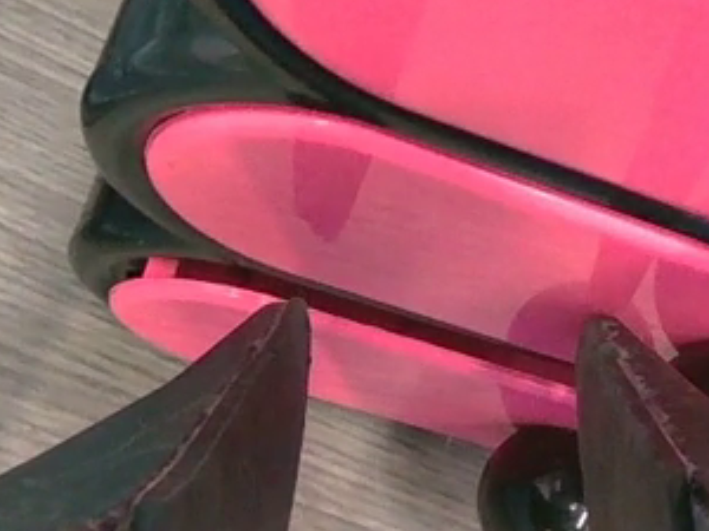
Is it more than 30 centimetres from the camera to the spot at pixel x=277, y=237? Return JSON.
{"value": false}
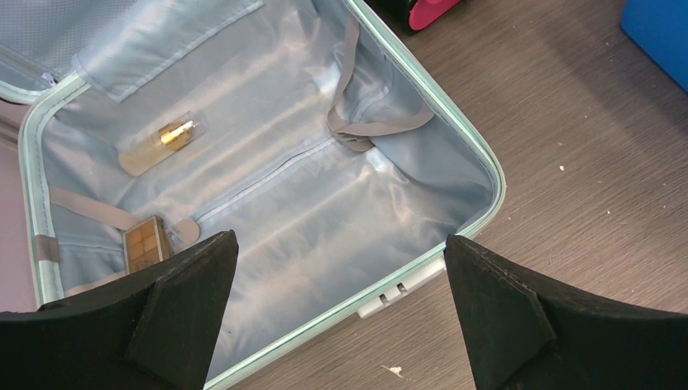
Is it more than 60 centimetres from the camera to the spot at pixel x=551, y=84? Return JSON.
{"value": false}
